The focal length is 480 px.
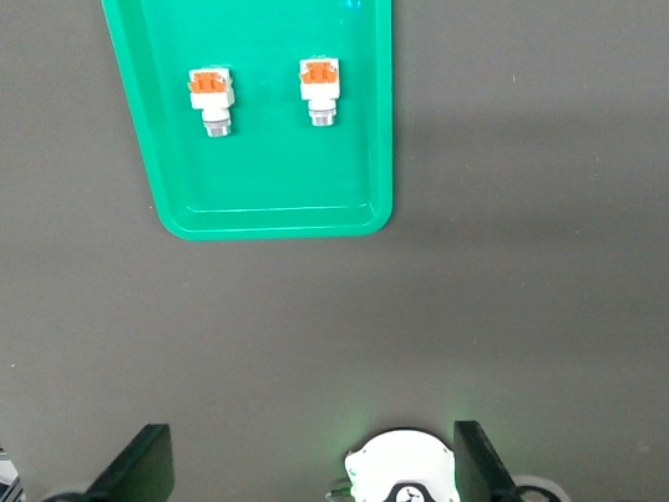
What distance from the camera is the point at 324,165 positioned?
0.54 meters

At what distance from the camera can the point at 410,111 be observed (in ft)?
1.67

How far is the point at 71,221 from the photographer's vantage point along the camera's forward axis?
594 mm

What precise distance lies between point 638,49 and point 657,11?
3.2 centimetres

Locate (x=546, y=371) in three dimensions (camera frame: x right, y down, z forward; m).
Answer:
(0.296, 0.169, 0.660)

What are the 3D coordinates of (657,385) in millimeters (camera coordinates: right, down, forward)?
(457, 190, 660)

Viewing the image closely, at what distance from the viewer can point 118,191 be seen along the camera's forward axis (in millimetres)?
571

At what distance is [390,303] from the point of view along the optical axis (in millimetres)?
622

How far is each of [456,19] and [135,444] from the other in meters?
0.46

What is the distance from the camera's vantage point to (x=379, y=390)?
27.30 inches

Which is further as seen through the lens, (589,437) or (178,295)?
(589,437)

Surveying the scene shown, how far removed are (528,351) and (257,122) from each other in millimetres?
459

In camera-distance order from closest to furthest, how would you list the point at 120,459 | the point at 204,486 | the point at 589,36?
the point at 120,459, the point at 589,36, the point at 204,486

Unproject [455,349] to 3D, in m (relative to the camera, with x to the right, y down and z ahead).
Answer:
(0.165, 0.135, 0.651)

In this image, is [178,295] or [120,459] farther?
[178,295]

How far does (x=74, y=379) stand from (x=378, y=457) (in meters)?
0.47

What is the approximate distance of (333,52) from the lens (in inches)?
19.20

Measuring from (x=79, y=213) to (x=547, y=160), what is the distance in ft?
1.79

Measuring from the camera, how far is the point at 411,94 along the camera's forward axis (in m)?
0.50

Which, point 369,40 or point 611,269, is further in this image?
point 611,269

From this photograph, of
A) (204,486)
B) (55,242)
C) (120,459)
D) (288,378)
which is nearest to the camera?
(120,459)

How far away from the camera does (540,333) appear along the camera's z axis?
2.066ft

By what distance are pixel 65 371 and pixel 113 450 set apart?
17.4cm
